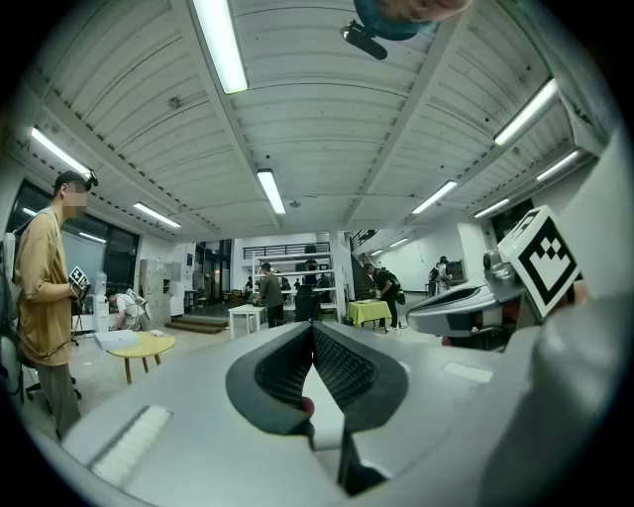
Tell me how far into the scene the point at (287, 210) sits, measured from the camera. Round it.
The depth of the point at (287, 210) is 3.5 m.

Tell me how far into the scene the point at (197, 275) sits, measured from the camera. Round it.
The depth of the point at (197, 275) is 4.7 m.

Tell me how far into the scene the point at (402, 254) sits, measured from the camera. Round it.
The depth of the point at (402, 254) is 5.6 m.

